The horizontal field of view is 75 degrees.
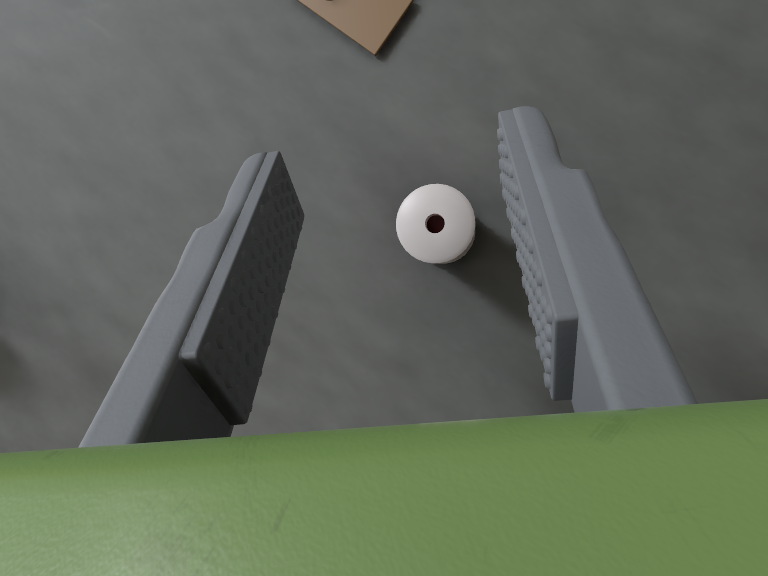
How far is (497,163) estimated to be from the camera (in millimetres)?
212

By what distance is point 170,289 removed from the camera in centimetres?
9.6

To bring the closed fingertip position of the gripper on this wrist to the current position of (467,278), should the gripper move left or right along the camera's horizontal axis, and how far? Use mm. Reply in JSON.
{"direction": "right", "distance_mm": 33}

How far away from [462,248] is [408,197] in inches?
1.04

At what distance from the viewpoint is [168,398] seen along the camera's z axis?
0.079 m

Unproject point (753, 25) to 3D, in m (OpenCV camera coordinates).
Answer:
(0.143, -0.101, 0.193)

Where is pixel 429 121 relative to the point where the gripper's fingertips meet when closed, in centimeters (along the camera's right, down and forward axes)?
(1.7, -3.4, 7.5)

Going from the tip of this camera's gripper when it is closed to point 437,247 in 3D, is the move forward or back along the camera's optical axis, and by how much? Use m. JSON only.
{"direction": "forward", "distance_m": 0.034}

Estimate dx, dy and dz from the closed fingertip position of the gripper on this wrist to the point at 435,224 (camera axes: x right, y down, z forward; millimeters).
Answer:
(16, 15, 40)

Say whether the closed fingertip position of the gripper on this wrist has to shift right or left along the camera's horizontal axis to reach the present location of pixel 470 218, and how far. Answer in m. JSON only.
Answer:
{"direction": "right", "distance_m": 0.027}

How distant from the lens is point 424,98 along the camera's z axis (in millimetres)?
216

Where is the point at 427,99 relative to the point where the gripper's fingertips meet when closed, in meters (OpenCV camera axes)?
(0.016, -0.044, 0.075)

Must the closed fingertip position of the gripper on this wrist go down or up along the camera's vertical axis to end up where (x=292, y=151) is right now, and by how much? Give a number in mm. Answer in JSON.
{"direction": "up", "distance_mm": 24}

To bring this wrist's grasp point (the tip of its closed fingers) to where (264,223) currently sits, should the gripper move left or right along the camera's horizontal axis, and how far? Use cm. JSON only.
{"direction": "left", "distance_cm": 3.1}

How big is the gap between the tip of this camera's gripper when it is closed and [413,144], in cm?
8.1

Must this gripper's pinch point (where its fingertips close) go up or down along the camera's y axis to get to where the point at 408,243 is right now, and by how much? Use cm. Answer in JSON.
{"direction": "down", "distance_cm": 2.2}

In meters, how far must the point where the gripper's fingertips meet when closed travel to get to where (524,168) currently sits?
0.049

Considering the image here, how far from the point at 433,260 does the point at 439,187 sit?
1.01 inches

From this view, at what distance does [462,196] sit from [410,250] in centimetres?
2.6

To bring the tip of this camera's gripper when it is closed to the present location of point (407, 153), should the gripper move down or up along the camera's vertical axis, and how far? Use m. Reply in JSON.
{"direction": "up", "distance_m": 0.021}
